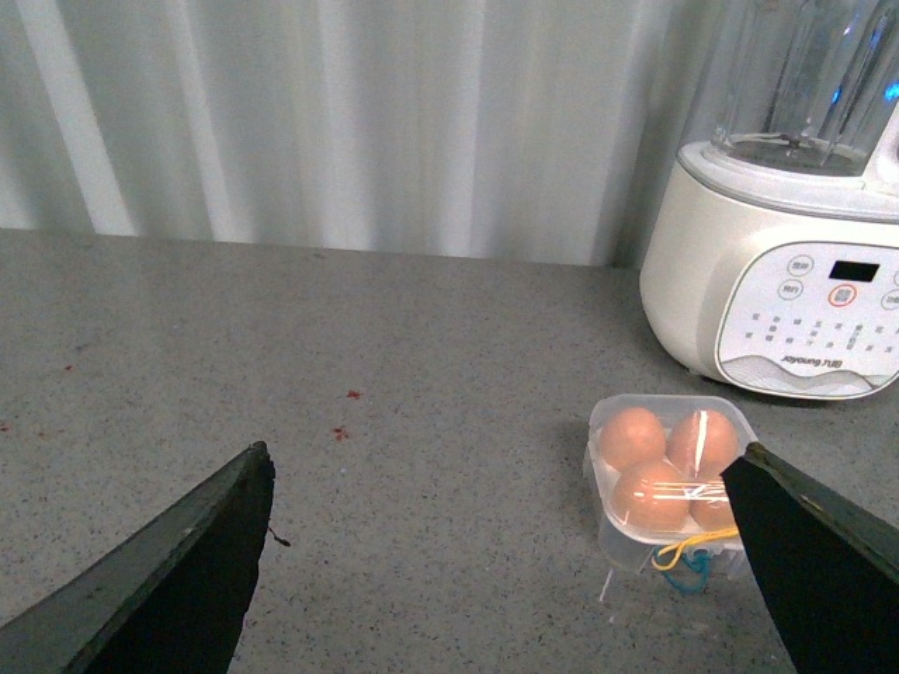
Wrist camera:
Counting only the direction the gripper points, the box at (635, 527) is ahead of the jaw tips by 5.8 in.
Measured sideways from the fingers, the position of the box is 3.9 in to the right.
For pointing at the box, the required shift in the wrist image is down.
